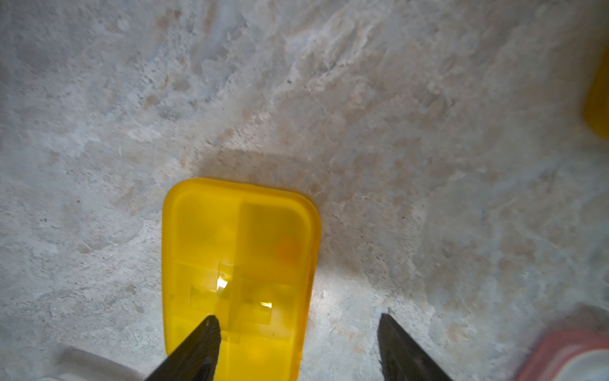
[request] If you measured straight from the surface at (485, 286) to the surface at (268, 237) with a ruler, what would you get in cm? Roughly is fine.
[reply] about 11 cm
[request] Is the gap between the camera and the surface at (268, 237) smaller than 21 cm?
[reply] yes
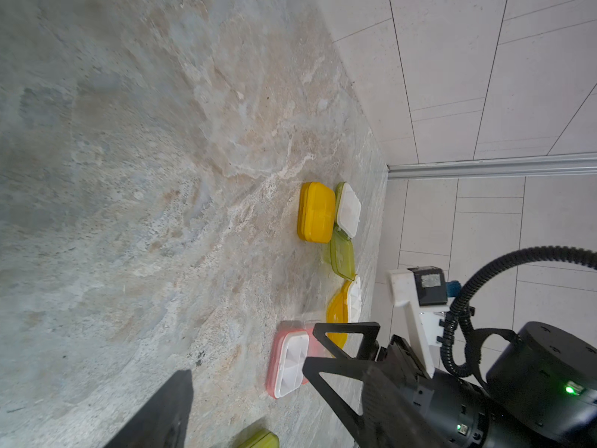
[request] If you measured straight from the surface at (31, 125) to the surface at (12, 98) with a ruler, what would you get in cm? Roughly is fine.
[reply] about 1 cm
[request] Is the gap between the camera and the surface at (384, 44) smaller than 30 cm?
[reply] no
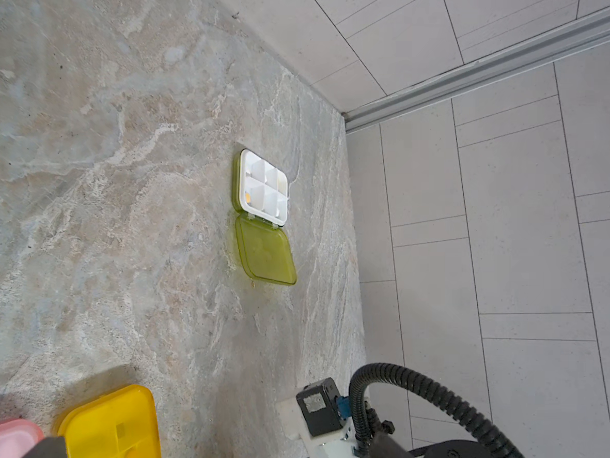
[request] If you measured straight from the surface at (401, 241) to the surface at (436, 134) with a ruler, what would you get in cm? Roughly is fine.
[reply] about 19 cm
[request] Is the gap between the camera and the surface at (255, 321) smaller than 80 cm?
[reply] yes
